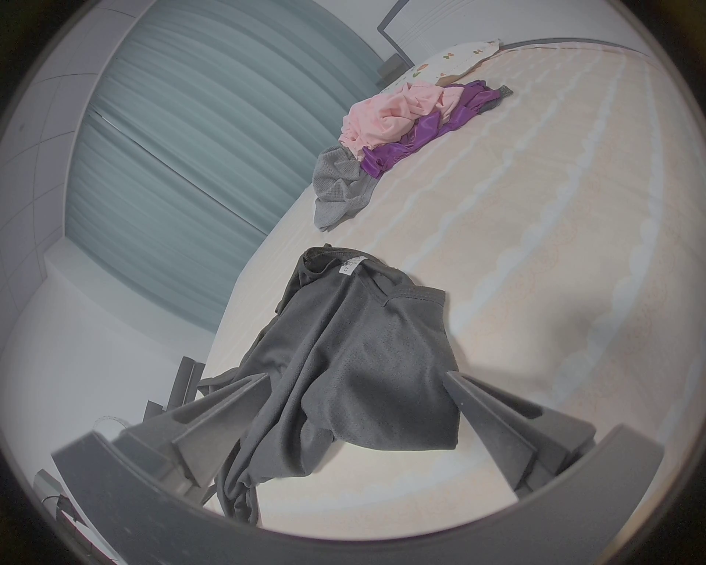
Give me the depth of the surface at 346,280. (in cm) ~22.7 centimeters
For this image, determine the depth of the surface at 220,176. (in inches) ~46.3 inches
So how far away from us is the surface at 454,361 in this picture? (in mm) ~104 millimeters
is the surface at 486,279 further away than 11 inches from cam no
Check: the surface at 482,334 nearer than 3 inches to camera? no
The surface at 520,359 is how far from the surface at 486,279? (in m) ~0.059 meters
